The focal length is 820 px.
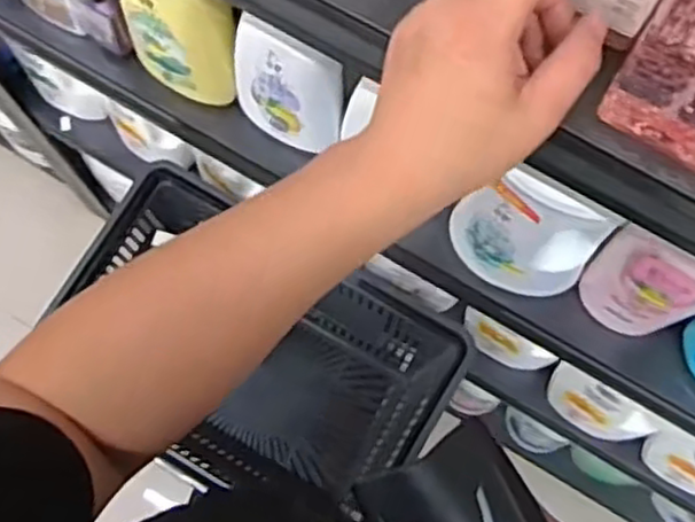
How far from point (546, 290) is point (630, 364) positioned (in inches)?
4.57

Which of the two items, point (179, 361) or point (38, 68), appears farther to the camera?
point (38, 68)

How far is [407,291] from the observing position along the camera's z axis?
41.04 inches

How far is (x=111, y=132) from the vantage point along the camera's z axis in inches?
47.46

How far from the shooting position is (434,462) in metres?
0.345

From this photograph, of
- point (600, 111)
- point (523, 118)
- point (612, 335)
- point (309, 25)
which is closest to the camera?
point (523, 118)

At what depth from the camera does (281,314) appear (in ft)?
1.461

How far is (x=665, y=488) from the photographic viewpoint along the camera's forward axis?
3.655ft

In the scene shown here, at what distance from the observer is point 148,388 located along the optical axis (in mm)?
440

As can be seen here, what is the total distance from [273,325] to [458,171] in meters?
0.130

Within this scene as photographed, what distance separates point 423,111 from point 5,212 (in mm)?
2185

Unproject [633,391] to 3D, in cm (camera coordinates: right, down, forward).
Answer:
(28.3, 12.9, 81.1)

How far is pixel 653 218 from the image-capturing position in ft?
1.565

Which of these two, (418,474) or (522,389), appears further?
(522,389)

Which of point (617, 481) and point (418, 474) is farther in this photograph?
point (617, 481)

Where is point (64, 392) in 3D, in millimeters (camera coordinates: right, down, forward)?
(-151, 71, 432)

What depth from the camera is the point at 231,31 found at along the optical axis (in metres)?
0.722

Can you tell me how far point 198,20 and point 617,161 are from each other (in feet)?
1.330

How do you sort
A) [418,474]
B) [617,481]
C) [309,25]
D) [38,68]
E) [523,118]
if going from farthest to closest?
[617,481], [38,68], [309,25], [523,118], [418,474]

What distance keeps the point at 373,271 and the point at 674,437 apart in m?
0.415

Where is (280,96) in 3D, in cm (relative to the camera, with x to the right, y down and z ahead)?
(-6.0, -14.5, 73.3)

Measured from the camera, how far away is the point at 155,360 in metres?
0.440

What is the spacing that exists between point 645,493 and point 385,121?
1.175 m
